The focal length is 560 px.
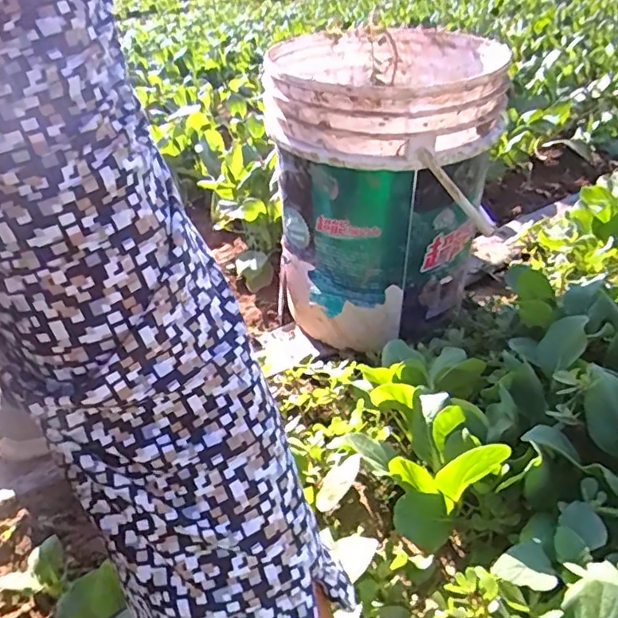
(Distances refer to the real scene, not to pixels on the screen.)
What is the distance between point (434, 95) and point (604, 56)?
5.286 feet

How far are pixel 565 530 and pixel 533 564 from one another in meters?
0.034

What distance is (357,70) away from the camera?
81.3cm

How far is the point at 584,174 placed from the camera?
1300mm

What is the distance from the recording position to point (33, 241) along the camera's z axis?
19.8 cm

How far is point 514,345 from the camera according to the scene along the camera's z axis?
0.609 metres

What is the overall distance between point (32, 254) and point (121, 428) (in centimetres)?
7.7

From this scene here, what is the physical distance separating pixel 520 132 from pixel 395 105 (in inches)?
31.21

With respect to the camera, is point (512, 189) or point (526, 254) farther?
point (512, 189)

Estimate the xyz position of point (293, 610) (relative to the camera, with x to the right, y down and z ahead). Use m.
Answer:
(-0.007, 0.127, 0.234)

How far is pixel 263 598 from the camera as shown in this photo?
0.227 metres

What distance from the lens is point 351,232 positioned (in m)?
0.667

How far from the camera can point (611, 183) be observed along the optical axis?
0.912m

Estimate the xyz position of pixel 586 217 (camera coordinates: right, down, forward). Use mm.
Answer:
(404, -134, 809)

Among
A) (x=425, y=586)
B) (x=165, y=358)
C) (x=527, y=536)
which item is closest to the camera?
(x=165, y=358)

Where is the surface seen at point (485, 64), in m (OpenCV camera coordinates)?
(0.227, -0.314, 0.715)

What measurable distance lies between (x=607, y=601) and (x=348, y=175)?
457mm

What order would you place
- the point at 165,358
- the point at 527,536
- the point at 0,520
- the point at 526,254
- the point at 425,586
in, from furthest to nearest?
the point at 526,254 > the point at 0,520 > the point at 425,586 > the point at 527,536 > the point at 165,358

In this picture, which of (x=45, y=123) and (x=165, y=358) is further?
(x=165, y=358)

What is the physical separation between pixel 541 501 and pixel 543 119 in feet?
3.862

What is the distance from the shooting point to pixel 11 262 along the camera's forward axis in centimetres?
20.1

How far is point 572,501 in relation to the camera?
0.395 metres

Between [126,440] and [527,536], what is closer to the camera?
[126,440]
